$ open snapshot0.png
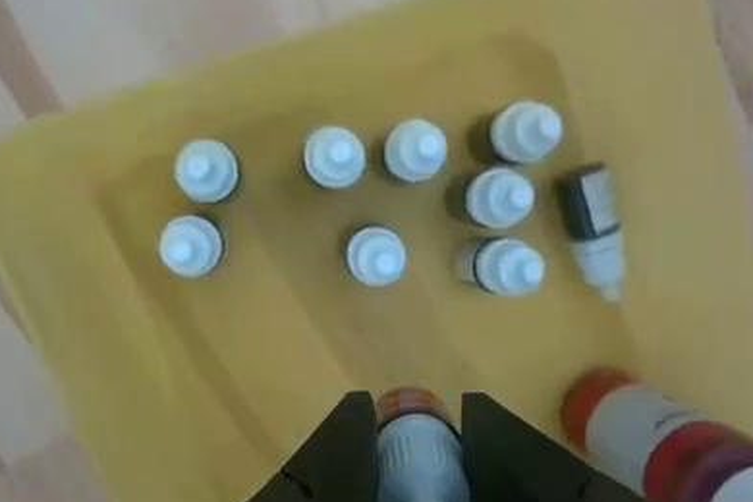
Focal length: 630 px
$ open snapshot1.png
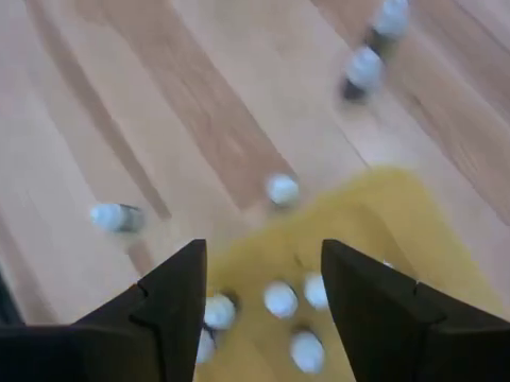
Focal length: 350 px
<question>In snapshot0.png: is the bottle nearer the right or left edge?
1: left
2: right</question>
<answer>2</answer>
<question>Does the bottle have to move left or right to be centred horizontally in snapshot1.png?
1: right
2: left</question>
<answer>1</answer>
